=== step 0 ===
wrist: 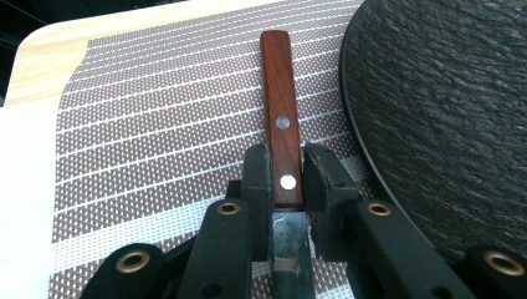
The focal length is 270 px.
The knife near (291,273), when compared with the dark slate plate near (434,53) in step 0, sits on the left.
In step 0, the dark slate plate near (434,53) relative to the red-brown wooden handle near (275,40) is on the right.
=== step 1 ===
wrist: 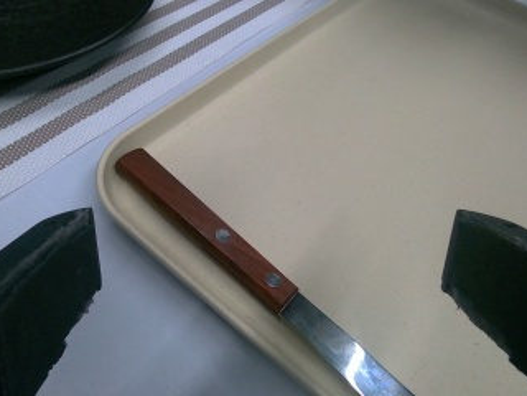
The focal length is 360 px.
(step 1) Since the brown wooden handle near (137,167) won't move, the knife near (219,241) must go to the left in the image to meet it.
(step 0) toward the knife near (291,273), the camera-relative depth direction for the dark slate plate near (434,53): closer
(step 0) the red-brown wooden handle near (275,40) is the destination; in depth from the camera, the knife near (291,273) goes farther
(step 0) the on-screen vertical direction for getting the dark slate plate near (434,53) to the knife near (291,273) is down
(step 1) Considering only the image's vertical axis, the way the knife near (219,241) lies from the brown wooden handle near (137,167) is down.
